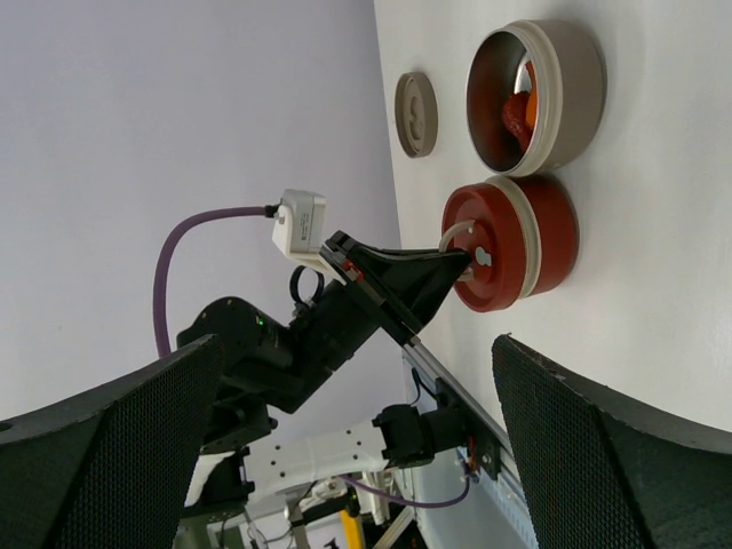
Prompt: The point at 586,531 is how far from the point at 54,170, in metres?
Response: about 0.870 meters

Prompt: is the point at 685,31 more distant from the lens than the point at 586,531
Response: yes

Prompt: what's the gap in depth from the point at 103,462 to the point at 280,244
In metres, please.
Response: about 0.249 meters

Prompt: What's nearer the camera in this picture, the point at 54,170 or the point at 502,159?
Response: the point at 502,159

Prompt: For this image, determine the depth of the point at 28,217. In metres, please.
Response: about 0.730 meters

